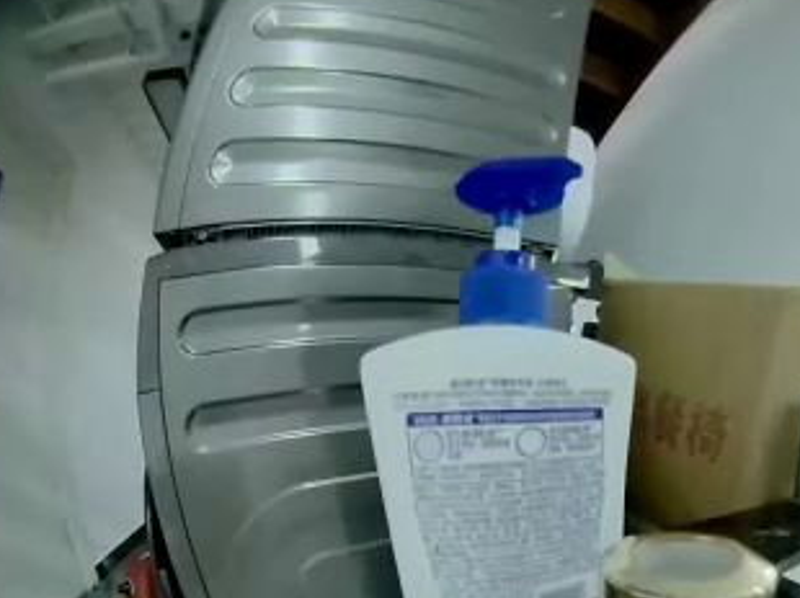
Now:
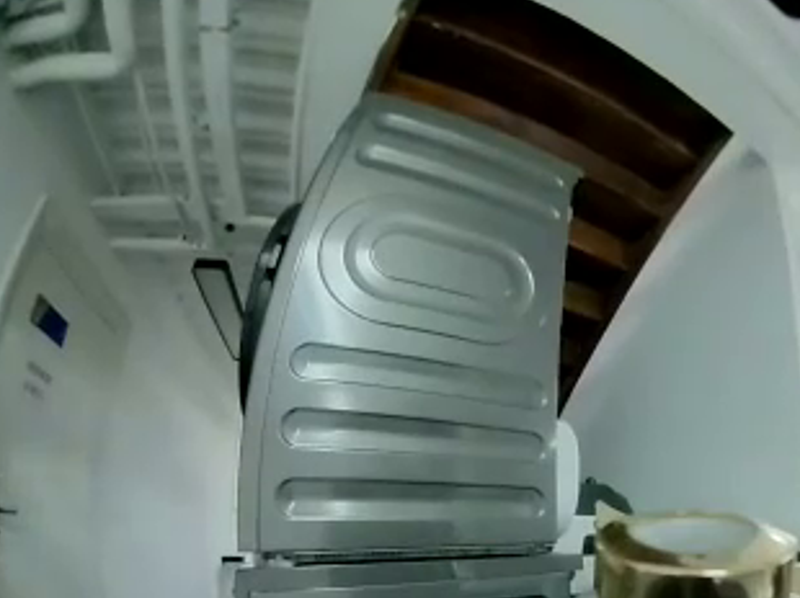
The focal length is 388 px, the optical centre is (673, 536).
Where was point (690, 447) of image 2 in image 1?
[716, 238]
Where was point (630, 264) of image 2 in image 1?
[662, 38]
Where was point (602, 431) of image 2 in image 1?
[610, 218]
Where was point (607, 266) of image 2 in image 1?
[633, 36]
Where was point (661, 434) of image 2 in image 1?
[682, 225]
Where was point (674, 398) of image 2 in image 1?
[702, 184]
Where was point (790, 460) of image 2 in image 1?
out of view
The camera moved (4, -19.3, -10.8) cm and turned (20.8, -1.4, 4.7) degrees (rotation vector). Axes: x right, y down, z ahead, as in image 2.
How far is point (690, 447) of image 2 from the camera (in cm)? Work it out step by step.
Match in image 1: (716, 238)
Lens distortion: too large to triangulate
Depth: about 146.7 cm
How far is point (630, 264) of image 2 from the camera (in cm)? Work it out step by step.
Match in image 1: (662, 38)
Lens distortion: too large to triangulate
Depth: about 147.5 cm
